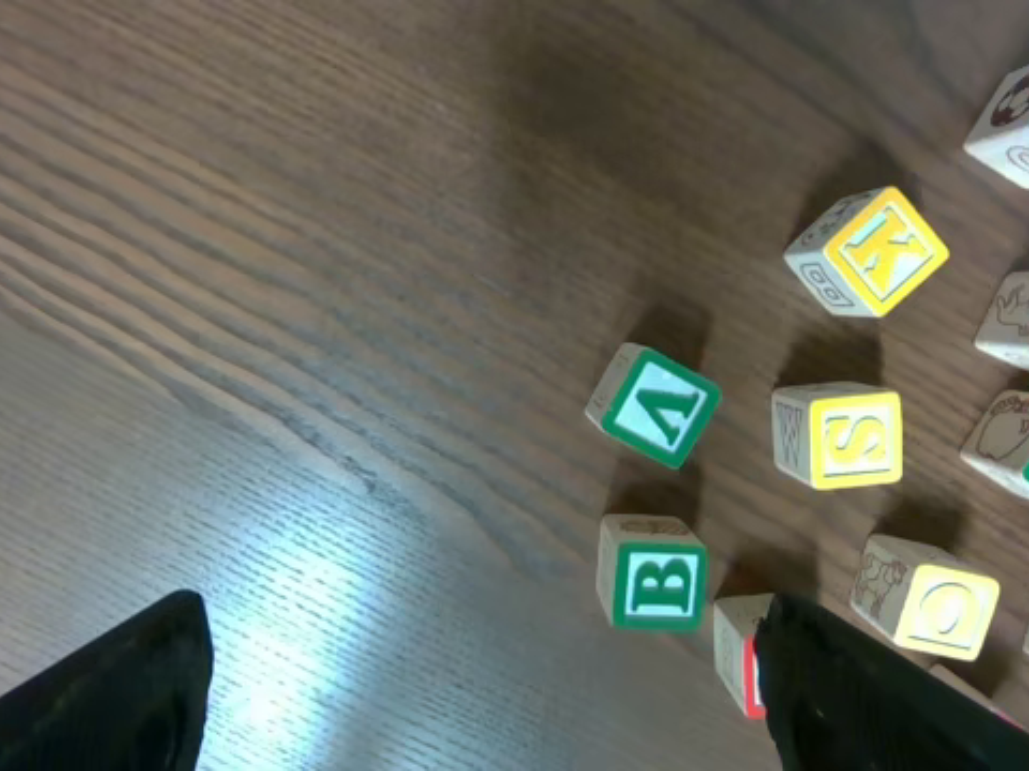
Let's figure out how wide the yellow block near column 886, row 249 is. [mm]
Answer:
30 mm.
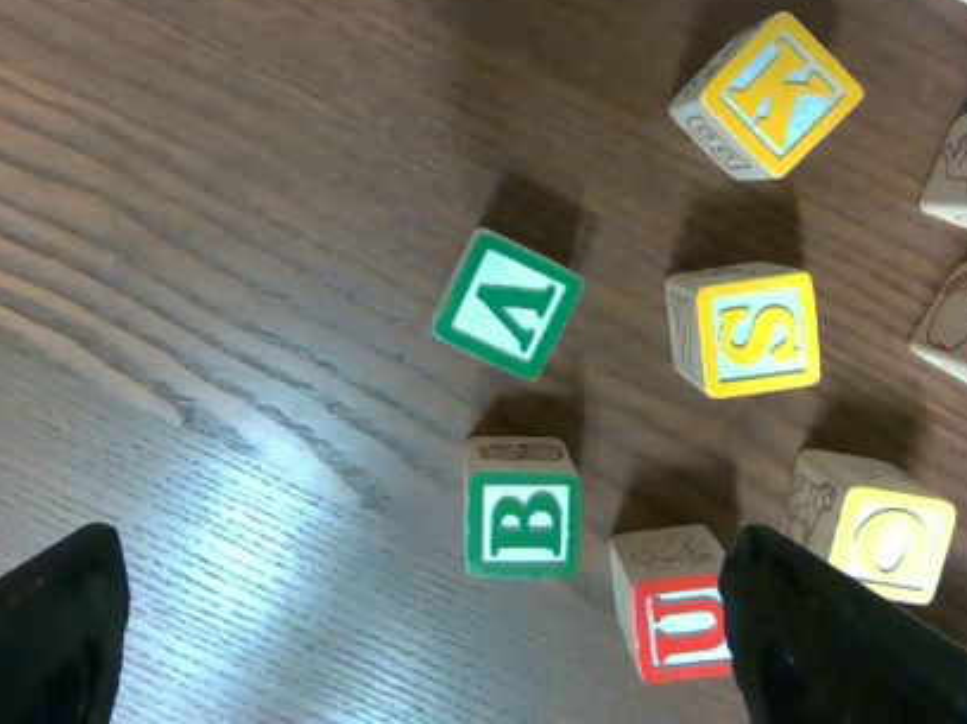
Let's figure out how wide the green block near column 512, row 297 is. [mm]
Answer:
31 mm.
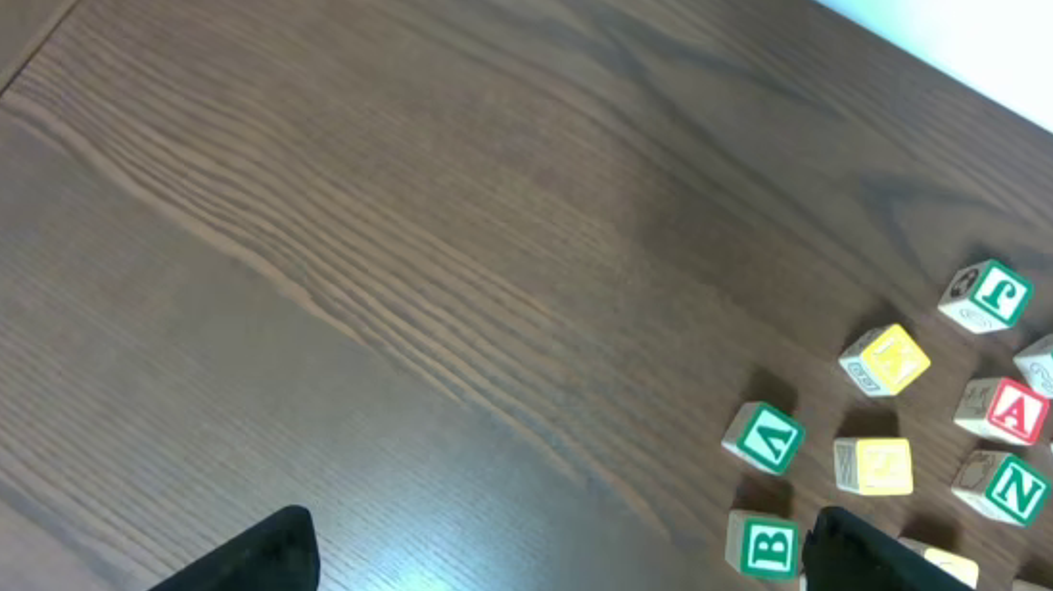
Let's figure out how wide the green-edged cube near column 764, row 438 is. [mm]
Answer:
36 mm.
